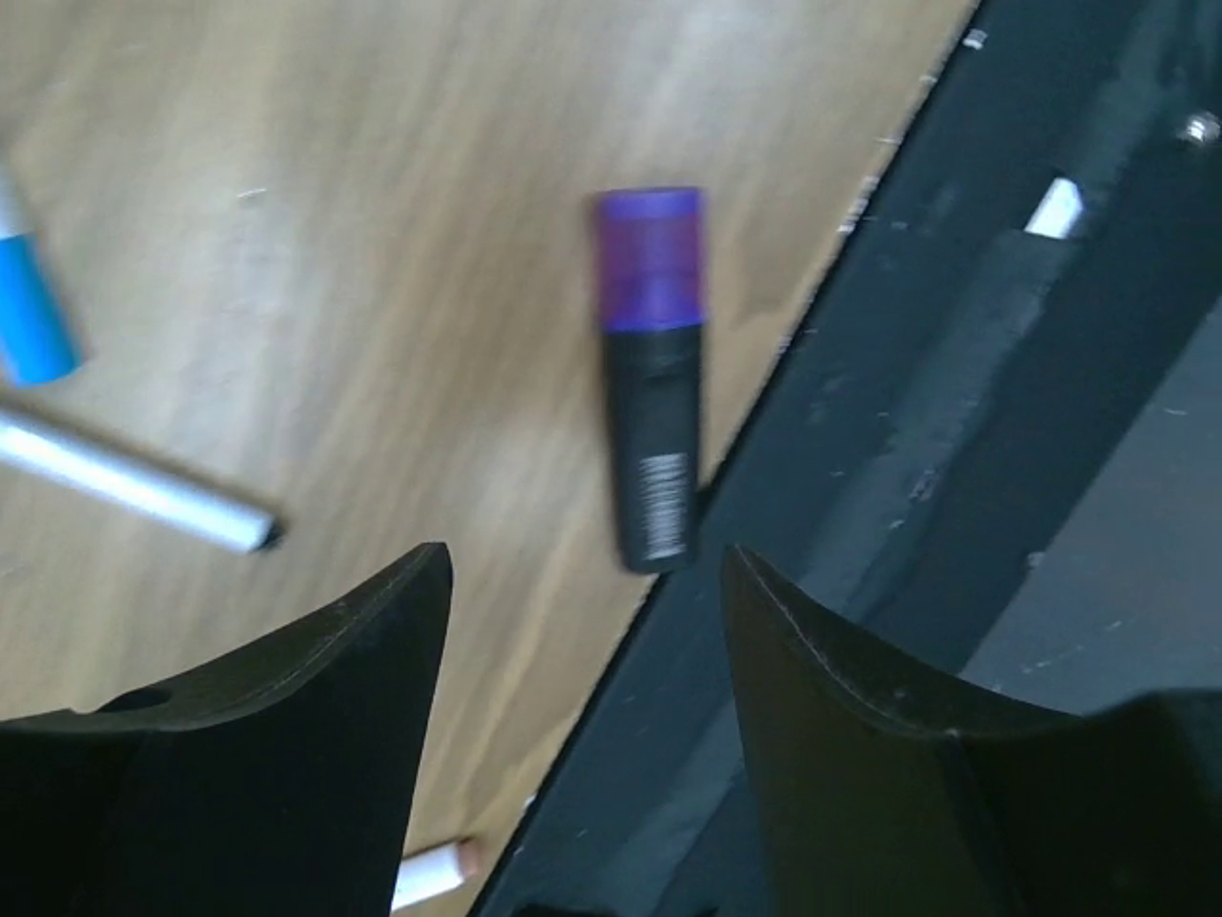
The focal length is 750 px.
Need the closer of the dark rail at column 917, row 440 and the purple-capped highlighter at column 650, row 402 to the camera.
The purple-capped highlighter.

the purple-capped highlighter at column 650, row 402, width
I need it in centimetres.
Approximately 2.5 centimetres.

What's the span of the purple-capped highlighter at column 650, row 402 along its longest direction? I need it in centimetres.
Approximately 10.4 centimetres.

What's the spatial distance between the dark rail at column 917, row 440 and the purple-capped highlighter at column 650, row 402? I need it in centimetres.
Approximately 9.3 centimetres.

